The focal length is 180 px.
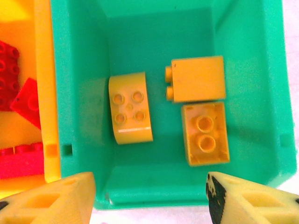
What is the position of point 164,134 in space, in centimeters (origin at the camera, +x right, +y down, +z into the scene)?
(1.6, 2.0, 17.0)

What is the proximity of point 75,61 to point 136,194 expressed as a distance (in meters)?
0.097

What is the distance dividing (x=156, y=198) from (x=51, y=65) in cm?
11.3

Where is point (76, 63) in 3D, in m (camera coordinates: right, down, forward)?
(-0.040, -0.028, 0.104)

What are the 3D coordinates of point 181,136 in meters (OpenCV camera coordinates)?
(0.032, 0.022, 0.168)

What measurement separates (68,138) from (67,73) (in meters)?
0.035

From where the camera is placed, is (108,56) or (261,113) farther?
(108,56)

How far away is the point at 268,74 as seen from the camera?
0.095 metres

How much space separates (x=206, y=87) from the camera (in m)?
0.137

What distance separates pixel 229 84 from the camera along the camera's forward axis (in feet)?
0.459

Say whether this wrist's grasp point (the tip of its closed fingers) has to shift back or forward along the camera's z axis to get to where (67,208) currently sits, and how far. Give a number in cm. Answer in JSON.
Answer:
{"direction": "back", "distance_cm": 2.8}

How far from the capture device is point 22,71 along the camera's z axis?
0.593 feet

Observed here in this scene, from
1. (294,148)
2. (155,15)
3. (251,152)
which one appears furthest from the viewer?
(155,15)

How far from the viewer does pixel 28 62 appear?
0.591ft

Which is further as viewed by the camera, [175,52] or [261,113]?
[175,52]

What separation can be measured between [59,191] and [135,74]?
0.110 metres

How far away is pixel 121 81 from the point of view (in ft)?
0.504

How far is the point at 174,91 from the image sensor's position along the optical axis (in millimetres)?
139

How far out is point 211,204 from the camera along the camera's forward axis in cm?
8.8

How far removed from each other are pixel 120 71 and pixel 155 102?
0.145ft

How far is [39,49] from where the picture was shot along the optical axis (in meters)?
0.103

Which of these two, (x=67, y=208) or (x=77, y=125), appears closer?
(x=67, y=208)

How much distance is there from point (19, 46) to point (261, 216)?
22.6 centimetres

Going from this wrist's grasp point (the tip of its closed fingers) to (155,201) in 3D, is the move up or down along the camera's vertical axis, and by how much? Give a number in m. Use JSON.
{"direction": "down", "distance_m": 0.031}

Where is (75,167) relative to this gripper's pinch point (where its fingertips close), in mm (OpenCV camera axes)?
(-40, -6, 5)

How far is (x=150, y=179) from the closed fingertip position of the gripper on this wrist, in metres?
0.051

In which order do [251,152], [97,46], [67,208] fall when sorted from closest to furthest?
[67,208] → [251,152] → [97,46]
